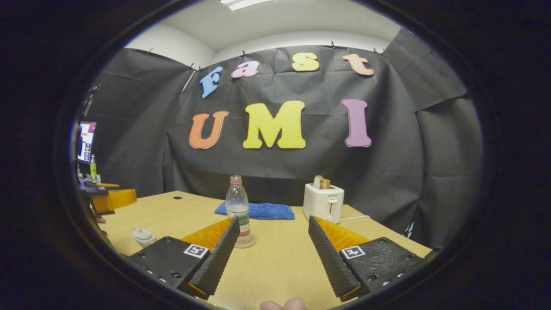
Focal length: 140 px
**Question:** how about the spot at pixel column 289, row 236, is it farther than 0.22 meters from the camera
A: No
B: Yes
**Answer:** B

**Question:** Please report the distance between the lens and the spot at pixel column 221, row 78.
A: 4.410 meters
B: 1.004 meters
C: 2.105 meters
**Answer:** B

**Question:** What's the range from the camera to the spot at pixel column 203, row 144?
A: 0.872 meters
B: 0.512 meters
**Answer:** A

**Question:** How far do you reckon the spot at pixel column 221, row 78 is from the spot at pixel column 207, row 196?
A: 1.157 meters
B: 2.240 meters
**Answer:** A

